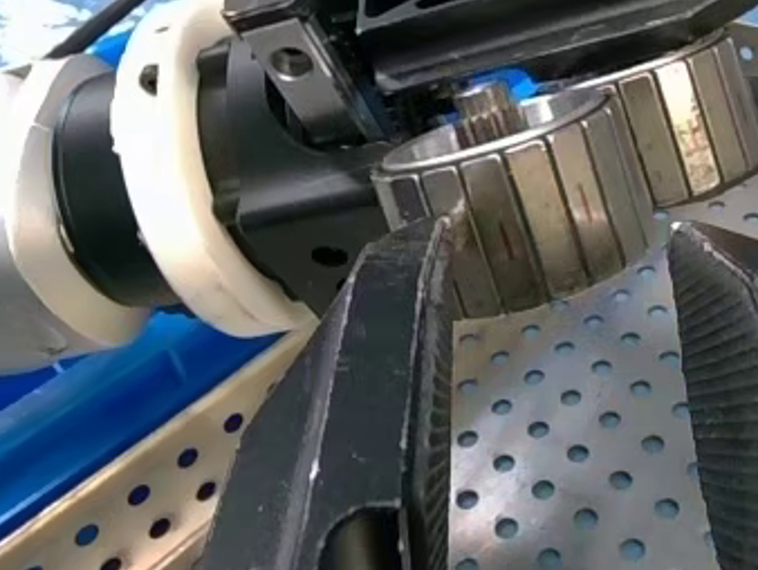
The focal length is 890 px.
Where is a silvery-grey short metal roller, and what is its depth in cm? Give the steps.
Position in the image: (541, 171)
Edge pixels: (469, 90), (563, 294)
Span in the image = sqrt((563 - 469)^2 + (294 - 90)^2) = 225 px
Physical span: about 2.9 cm
Depth = focal length * physical span / span in the image = 890 * 2.9 / 225 = 11.5 cm
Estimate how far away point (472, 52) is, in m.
0.125
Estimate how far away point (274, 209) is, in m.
0.132
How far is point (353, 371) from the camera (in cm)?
6.8
